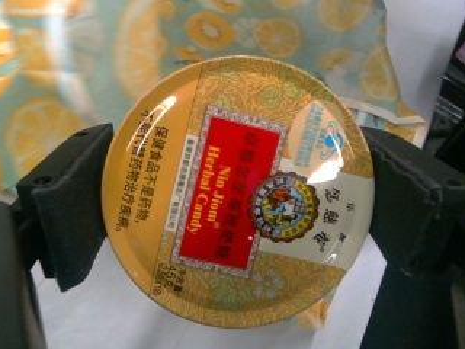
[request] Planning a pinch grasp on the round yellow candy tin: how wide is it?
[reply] Approximately 64mm.
